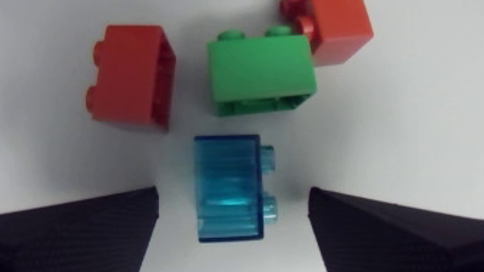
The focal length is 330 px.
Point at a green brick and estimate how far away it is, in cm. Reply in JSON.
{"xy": [261, 75], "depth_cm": 9.6}
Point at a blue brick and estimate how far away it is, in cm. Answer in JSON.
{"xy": [228, 188], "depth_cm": 9.3}
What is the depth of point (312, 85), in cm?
9.6
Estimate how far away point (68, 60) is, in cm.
12.7
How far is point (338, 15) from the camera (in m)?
0.100
